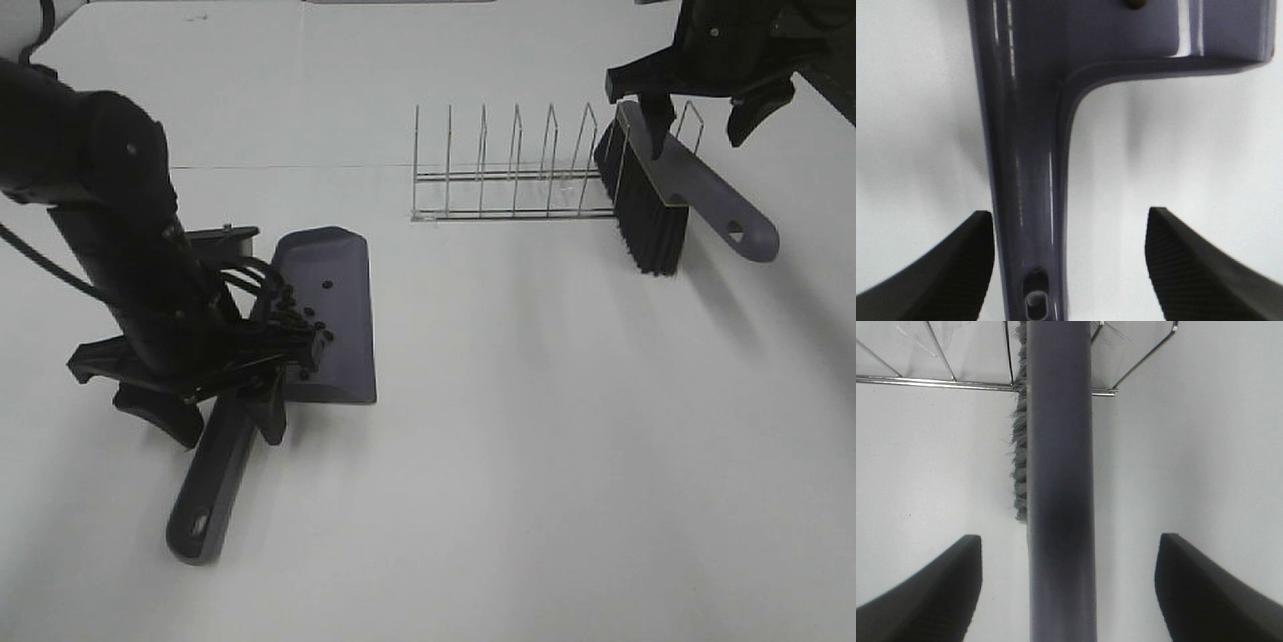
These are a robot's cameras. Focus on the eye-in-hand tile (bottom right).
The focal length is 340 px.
When the brush handle @ (x=1059, y=502) and pixel (x=864, y=332) are compared by distance to the camera, the closer is the brush handle @ (x=1059, y=502).
When pixel (x=912, y=563) and pixel (x=1073, y=585) are compared by camera distance, the farther is pixel (x=912, y=563).
The brush handle @ (x=1059, y=502) and pixel (x=1281, y=595) sit about 10 in from each other.
From pixel (x=864, y=332) to pixel (x=1073, y=585) it is 9 in.
